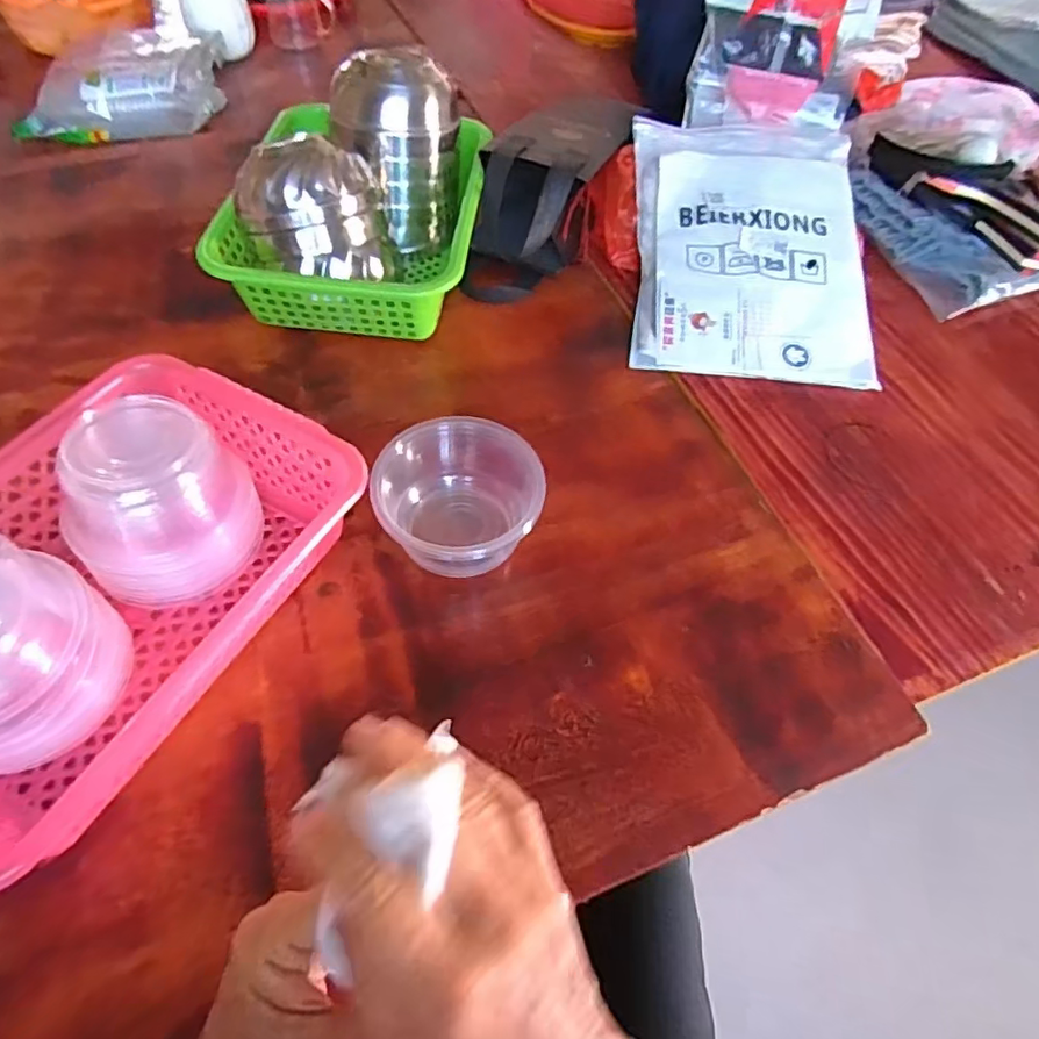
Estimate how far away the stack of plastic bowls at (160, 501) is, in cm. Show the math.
Edges: (160, 395), (160, 609)
Real size ≈ 14.0 cm
Size in pixels = 609 - 395 = 214 px
Focal length ≈ 680 px
Distance = focal length * real size / size in pixels = 680 * 14.0 / 214 = 44.5 cm
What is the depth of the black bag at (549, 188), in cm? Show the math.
Edges: (578, 98), (481, 302)
Real size ≈ 23.0 cm
Size in pixels = sqrt((578 - 481)^2 + (302 - 98)^2) = 226 px
Distance = focal length * real size / size in pixels = 680 * 23.0 / 226 = 69.2 cm
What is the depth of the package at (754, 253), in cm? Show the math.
Edges: (754, 126), (754, 379)
Real size ≈ 24.9 cm
Size in pixels = 379 - 126 = 253 px
Distance = focal length * real size / size in pixels = 680 * 24.9 / 253 = 66.9 cm
